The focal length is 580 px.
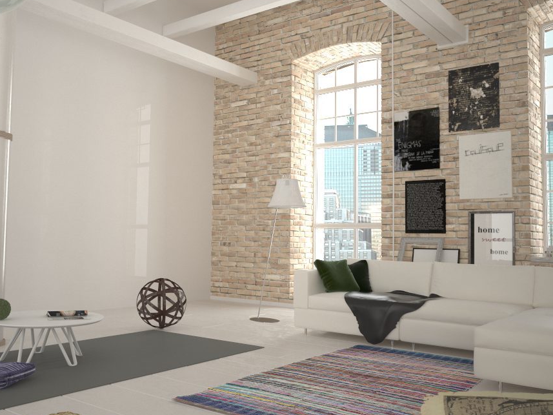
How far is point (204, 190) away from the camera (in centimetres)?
945

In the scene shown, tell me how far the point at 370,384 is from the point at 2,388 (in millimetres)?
2413

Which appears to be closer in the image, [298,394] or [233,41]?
[298,394]

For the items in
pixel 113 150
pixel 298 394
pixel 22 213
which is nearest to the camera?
pixel 298 394

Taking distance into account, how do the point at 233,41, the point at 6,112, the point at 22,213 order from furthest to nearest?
the point at 233,41 > the point at 22,213 > the point at 6,112

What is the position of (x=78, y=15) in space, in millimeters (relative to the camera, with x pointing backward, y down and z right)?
(-6355, -2199, -2258)

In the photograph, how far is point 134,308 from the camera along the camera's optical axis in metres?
7.85

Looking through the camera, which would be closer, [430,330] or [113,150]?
[430,330]

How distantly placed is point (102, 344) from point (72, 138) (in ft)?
10.8

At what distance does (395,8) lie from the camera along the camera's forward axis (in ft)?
20.9

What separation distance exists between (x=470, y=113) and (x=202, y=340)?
4314 mm

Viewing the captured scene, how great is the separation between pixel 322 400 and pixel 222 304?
5.32 meters

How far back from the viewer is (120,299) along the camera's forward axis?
26.0 feet

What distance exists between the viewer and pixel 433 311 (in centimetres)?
530

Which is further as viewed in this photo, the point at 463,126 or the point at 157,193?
the point at 157,193

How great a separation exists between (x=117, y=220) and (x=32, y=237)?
1357 mm

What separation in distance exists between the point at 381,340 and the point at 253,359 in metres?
1.41

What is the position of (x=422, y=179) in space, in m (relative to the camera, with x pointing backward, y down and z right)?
(-7.63, -0.36, 1.85)

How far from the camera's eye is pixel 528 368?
3.86m

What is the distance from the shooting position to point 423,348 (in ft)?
18.3

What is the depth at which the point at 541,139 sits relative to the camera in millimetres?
7479

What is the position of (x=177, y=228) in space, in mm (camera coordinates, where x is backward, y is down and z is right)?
(-8907, 334, -1548)

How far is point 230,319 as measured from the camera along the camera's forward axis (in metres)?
7.06
